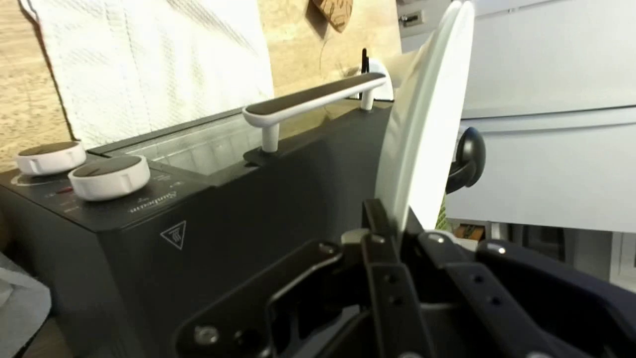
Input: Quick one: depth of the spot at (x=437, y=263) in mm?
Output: about 110 millimeters
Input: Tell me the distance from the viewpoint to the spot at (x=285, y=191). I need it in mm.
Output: about 276 millimeters
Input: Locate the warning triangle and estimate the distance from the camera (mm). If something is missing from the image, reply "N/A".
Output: (x=175, y=234), 205 millimeters
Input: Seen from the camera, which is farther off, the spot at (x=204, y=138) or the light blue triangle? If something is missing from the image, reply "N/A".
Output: N/A
